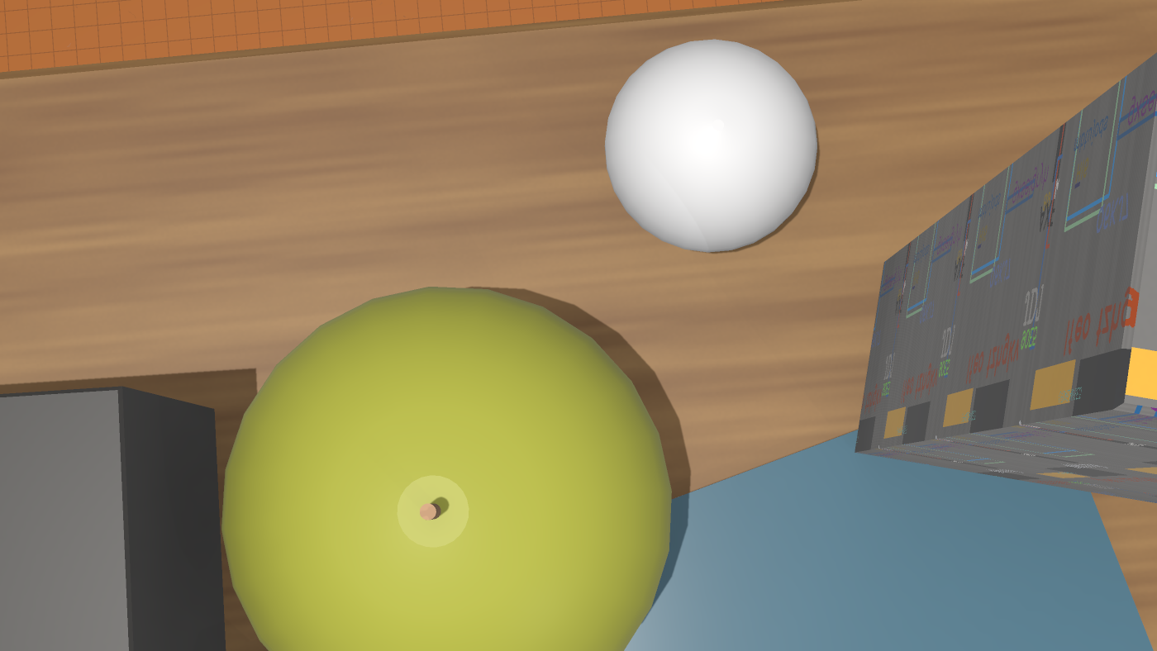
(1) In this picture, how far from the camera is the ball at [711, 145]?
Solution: 33.5cm
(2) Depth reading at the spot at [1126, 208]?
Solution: 19.7cm
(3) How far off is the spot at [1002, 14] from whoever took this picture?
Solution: 37.7cm
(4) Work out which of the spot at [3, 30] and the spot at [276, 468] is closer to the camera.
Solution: the spot at [276, 468]
